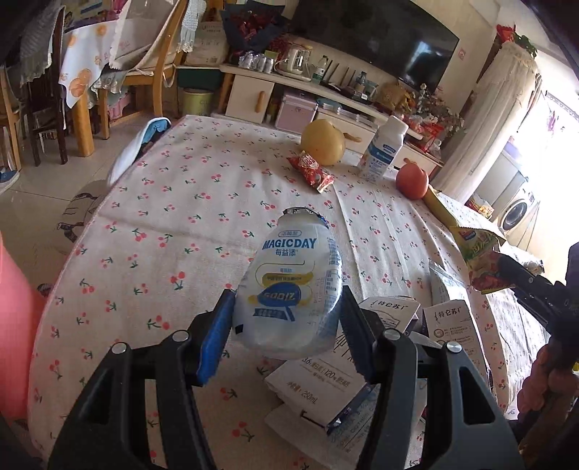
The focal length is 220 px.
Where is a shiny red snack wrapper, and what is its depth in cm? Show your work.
Position in the image: (318, 178)
Endpoints: (294, 156), (327, 186)
Size in the image = sqrt((327 - 294)**2 + (186 - 156)**2) = 45 px
Physical size ~ 6.7 cm
Distance = focal length * physical size / size in the image = 220 * 6.7 / 45 = 32.8 cm
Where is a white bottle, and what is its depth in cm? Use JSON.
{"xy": [286, 313], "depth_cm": 10.2}
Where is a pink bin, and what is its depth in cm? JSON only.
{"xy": [298, 110], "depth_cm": 116.8}
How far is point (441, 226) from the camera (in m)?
0.384
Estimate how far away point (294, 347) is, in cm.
9.1
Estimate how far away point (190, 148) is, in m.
0.304
